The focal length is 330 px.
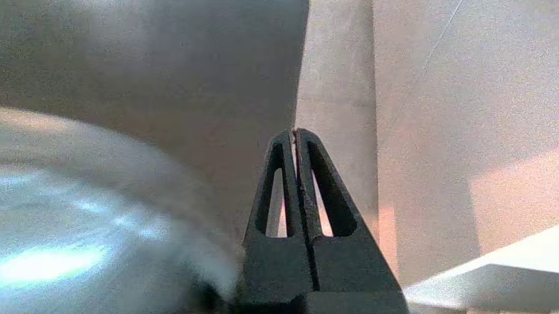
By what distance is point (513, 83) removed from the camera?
354 mm

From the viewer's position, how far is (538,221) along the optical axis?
0.952 feet

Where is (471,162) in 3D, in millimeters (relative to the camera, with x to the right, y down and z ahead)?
(245, 7, 420)

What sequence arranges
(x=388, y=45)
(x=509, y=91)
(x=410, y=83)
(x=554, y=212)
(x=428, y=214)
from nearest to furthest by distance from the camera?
(x=554, y=212) → (x=509, y=91) → (x=428, y=214) → (x=410, y=83) → (x=388, y=45)

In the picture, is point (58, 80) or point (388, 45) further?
point (388, 45)

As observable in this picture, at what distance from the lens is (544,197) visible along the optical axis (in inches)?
11.27

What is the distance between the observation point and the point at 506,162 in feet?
1.136

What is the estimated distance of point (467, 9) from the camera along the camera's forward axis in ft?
1.612

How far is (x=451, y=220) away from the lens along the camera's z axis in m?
0.449

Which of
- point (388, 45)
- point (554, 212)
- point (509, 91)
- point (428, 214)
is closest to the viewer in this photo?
point (554, 212)

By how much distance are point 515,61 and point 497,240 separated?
0.635 ft

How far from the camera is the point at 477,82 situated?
43.2 centimetres

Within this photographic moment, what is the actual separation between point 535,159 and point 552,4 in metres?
0.149

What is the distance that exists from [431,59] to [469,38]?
14.3cm

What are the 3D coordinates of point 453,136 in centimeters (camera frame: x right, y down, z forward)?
(25.5, -3.0, 48.0)

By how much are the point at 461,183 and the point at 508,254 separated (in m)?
0.121

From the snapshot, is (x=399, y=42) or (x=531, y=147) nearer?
(x=531, y=147)

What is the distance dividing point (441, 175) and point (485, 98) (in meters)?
0.141

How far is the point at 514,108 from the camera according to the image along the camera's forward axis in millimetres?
346

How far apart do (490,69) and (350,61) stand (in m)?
0.777

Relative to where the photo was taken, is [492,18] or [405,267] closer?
[492,18]

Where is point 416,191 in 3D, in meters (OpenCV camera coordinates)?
(0.248, 0.064, 0.597)

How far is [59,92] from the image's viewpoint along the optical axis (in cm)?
31.1
